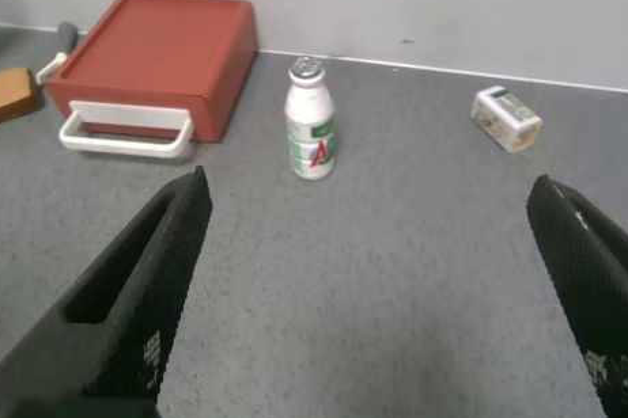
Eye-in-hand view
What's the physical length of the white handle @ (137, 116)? 15.6 cm
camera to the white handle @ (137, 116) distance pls 52.4 cm
